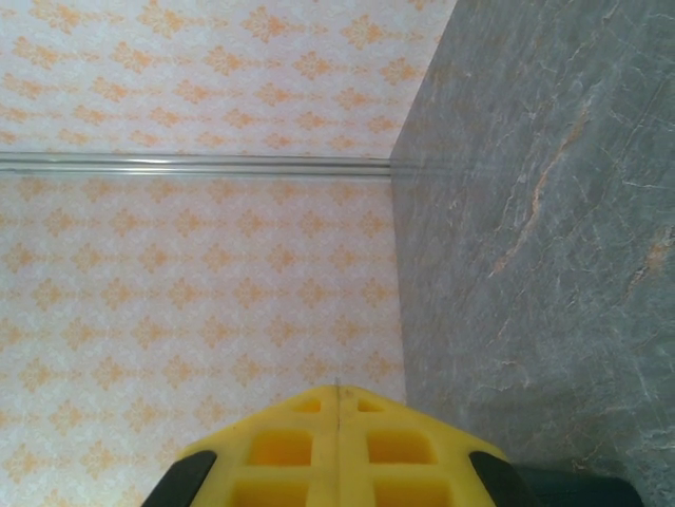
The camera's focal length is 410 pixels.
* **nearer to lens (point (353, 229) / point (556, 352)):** point (556, 352)
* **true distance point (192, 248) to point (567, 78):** 71 cm
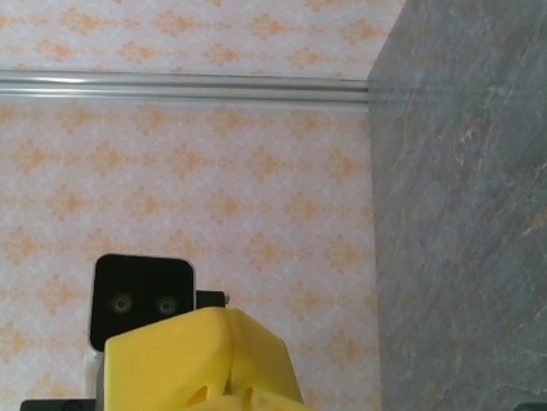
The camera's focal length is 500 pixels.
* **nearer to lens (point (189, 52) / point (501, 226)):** point (501, 226)
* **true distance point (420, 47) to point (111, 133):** 49 cm
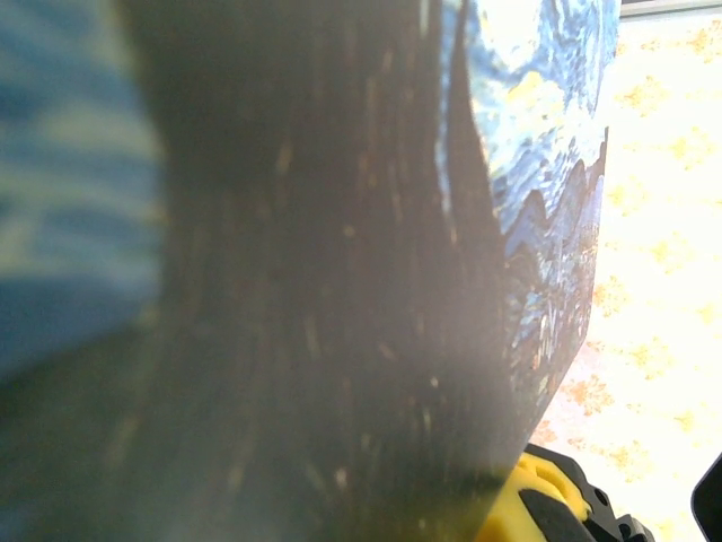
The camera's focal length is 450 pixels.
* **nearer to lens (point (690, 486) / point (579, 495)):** point (579, 495)
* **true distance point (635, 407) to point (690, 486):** 11 cm
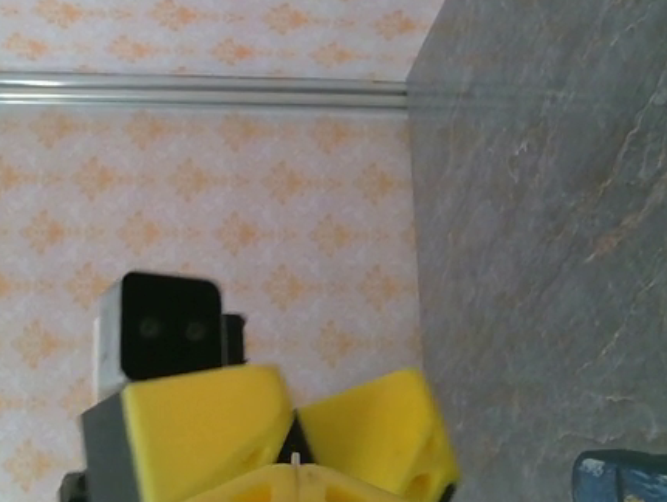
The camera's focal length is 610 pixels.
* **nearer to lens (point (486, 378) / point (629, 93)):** point (629, 93)
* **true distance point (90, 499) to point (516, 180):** 39 cm
